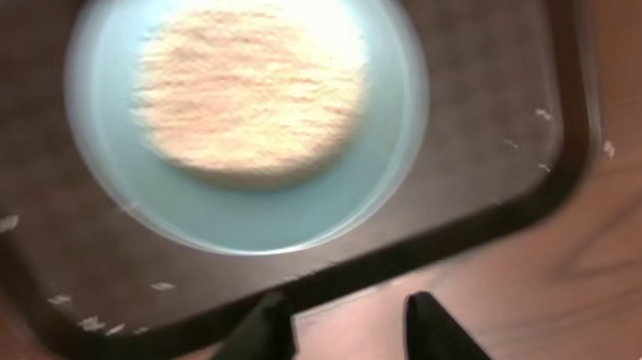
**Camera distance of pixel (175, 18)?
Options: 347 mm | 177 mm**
177 mm

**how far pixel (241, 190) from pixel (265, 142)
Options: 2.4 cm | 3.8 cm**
2.4 cm

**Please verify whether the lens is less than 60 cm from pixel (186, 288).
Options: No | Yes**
Yes

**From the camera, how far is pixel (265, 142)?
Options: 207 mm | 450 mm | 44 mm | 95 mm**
207 mm

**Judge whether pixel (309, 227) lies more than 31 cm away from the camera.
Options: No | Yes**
No

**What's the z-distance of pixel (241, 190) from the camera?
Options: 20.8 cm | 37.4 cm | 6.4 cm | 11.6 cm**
20.8 cm

